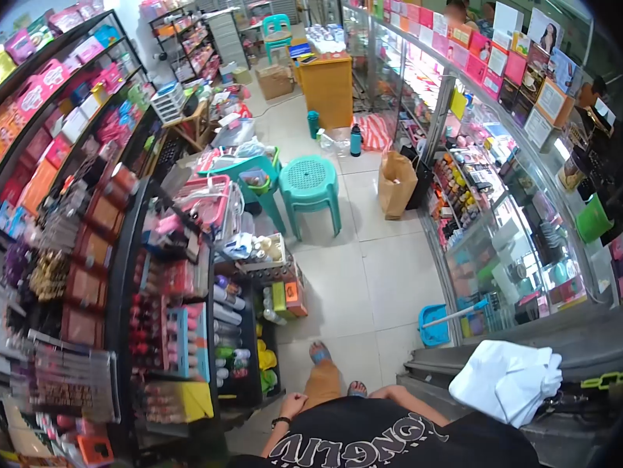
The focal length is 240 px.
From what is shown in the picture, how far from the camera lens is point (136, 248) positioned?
0.373 metres

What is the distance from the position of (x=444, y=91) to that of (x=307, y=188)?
92.9cm

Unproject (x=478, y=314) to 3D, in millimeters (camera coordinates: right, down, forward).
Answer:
(966, 455, 1071)

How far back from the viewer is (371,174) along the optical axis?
176.2 cm

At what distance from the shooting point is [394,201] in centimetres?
146.7

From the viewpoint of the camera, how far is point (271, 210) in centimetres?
147.0

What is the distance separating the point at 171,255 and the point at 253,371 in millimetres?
608

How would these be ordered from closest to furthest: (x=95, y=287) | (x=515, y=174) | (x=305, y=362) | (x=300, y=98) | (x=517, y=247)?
(x=95, y=287), (x=515, y=174), (x=517, y=247), (x=305, y=362), (x=300, y=98)

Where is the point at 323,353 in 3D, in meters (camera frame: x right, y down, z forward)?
(0.076, 0.683, 1.249)

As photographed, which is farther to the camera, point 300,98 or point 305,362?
point 300,98

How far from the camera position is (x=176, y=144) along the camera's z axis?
72.22 inches

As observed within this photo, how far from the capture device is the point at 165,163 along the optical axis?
1.834 m

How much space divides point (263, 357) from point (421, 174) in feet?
4.569

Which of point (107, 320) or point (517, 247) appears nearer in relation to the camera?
point (107, 320)

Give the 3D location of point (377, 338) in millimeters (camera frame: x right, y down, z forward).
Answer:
(414, 641, 1336)

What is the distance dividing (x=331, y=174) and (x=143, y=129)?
1549 mm

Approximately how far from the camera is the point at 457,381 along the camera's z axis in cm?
39.7

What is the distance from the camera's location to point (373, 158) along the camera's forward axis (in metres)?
1.856

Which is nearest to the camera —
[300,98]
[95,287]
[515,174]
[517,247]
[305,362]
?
[95,287]

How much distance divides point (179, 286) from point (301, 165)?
990 mm

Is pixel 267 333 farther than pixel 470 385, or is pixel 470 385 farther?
pixel 267 333

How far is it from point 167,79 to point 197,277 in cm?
237.2

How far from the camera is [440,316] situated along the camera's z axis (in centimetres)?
121.6
